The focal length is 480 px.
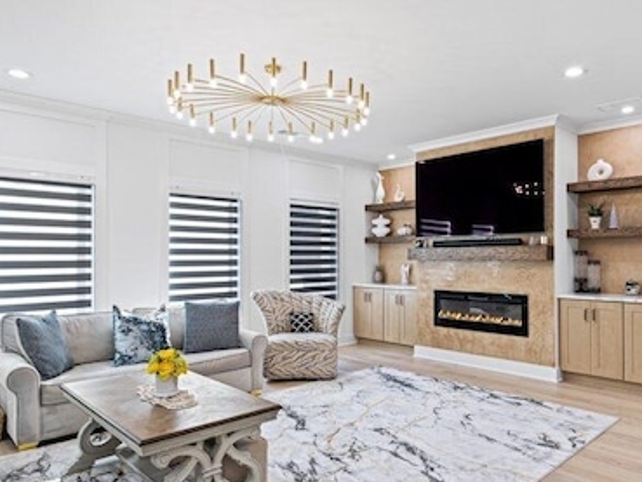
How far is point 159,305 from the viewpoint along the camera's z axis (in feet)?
17.9

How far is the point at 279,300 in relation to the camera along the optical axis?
18.9 ft

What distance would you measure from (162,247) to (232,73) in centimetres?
235

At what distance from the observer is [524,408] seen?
3995 millimetres

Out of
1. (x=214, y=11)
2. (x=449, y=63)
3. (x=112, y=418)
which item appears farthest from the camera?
(x=449, y=63)

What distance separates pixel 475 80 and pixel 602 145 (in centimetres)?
218

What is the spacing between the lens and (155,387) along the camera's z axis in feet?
9.60

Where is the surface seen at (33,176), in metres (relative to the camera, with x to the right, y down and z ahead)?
(-2.65, -0.58, 4.94)

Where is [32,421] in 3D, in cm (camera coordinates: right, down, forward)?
(-200, 128, 356)

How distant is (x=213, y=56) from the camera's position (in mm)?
3733

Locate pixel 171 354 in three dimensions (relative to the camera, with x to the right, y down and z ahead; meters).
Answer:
(-0.84, 0.66, 2.85)

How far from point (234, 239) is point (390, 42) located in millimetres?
3529

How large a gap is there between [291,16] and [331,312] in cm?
334

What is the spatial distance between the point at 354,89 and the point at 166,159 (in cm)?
247

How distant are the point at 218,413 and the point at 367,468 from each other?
1.07 m

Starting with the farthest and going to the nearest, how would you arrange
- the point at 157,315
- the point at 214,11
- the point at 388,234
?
the point at 388,234
the point at 157,315
the point at 214,11

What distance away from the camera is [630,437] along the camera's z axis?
3263 mm

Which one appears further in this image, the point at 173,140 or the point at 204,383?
the point at 173,140

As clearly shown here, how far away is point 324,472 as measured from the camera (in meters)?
2.93

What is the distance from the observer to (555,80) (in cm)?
398

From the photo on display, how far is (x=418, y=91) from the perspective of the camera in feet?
14.2

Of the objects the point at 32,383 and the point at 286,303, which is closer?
the point at 32,383
